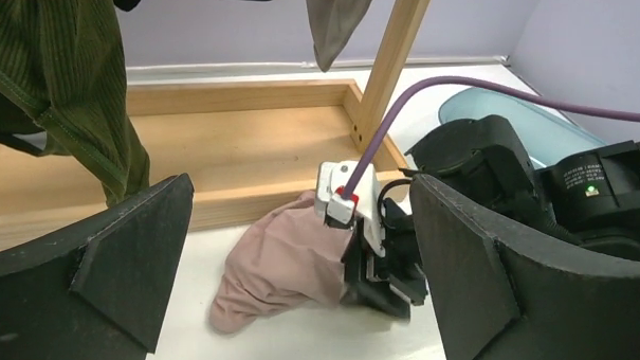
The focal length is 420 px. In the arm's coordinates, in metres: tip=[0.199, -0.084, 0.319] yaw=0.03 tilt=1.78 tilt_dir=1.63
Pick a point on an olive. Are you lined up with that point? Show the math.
Olive: pixel (50, 35)
Spot straight below the gripper: below the image
Error right in the image ≈ -0.092 m
Error up in the image ≈ 0.026 m
Image right, in the arm's axes = (cos(yaw), sin(yaw)) = (cos(0.03), sin(0.03)) = (1.000, 0.030)
Image up, in the arm's axes = (-sin(yaw), cos(yaw)) = (-0.030, 1.000)
Move = error right * image right + error up * image up = -0.092 * (1.000, 0.030) + 0.026 * (-0.030, 1.000) = (-0.093, 0.023) m
Goal = tip + move = (0.199, -0.084) + (-0.093, 0.023) = (0.106, -0.061) m
Length of the move = sqrt((-0.093)^2 + 0.023^2) = 0.096 m
Lined up (within 0.02 m)? 0.096 >= 0.02, so no
